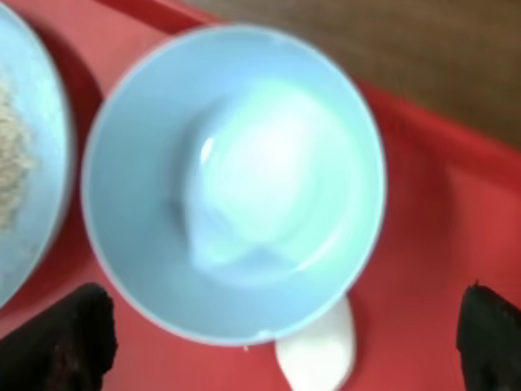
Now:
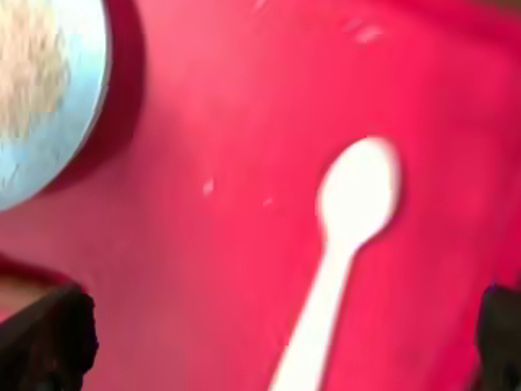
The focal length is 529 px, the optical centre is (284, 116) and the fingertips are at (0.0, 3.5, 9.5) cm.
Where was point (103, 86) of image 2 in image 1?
[62, 201]
